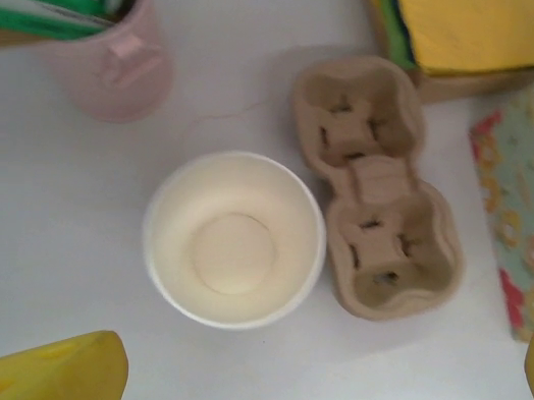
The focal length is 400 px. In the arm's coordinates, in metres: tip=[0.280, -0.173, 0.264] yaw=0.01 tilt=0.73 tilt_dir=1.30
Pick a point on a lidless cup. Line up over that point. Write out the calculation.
Lidless cup: at (234, 240)
Going straight down, the gripper lands at: (274, 328)
Offset right in the image ≈ -0.018 m
Offset up in the image ≈ 0.058 m
Image right, in the arm's axes = (cos(yaw), sin(yaw)) = (cos(0.01), sin(0.01)) = (1.000, 0.010)
Image up, in the arm's axes = (-sin(yaw), cos(yaw)) = (-0.010, 1.000)
Move = offset right * image right + offset up * image up = -0.018 * (1.000, 0.010) + 0.058 * (-0.010, 1.000) = (-0.019, 0.058) m
Goal = tip + move = (0.280, -0.173) + (-0.019, 0.058) = (0.261, -0.115) m
Distance to move = sqrt((-0.019)^2 + 0.058^2) = 0.061 m
Already lined up (within 0.02 m)? 0.061 >= 0.02, so no
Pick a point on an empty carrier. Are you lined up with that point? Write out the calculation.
Empty carrier: at (374, 225)
Going straight down, the gripper lands at: (274, 328)
Offset right in the image ≈ 0.100 m
Offset up in the image ≈ 0.077 m
Image right, in the arm's axes = (cos(yaw), sin(yaw)) = (cos(0.01), sin(0.01)) = (1.000, 0.010)
Image up, in the arm's axes = (-sin(yaw), cos(yaw)) = (-0.010, 1.000)
Move = offset right * image right + offset up * image up = 0.100 * (1.000, 0.010) + 0.077 * (-0.010, 1.000) = (0.099, 0.078) m
Goal = tip + move = (0.280, -0.173) + (0.099, 0.078) = (0.379, -0.095) m
Distance to move = sqrt(0.099^2 + 0.078^2) = 0.126 m
Lined up (within 0.02 m)? 0.126 >= 0.02, so no
